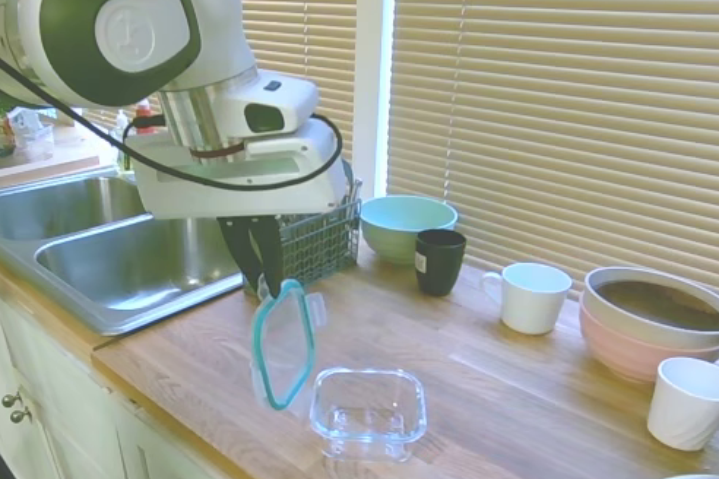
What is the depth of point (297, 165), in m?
0.488
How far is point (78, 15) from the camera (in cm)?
34.4
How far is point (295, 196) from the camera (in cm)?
50.3
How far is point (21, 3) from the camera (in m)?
0.357
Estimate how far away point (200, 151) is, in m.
0.490
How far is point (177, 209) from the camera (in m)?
0.549
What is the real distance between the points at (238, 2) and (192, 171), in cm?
14.7
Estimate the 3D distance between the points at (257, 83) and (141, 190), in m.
0.162
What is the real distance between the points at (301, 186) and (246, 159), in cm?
5.4
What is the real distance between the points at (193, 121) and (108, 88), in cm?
9.3
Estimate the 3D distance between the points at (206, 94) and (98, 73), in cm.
9.8
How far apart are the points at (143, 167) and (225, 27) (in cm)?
15.7
